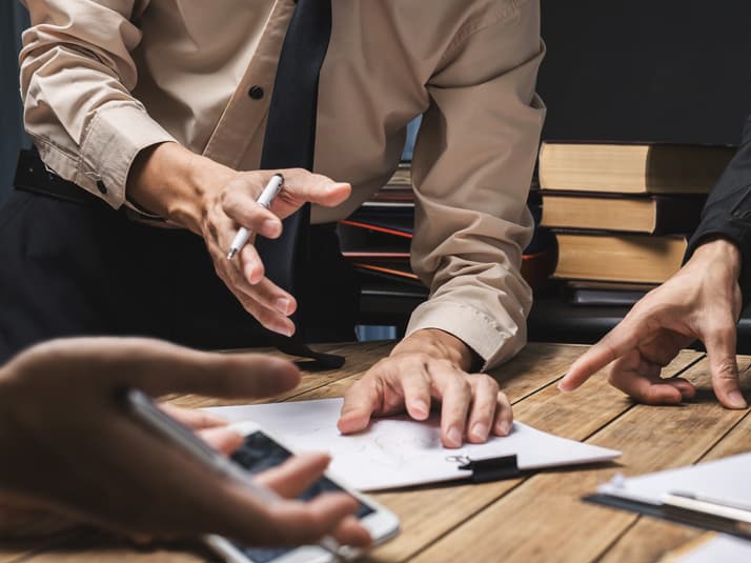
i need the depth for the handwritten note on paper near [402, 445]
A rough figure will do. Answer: Approximately 969mm.
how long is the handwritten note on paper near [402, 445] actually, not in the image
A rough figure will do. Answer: Approximately 254mm.
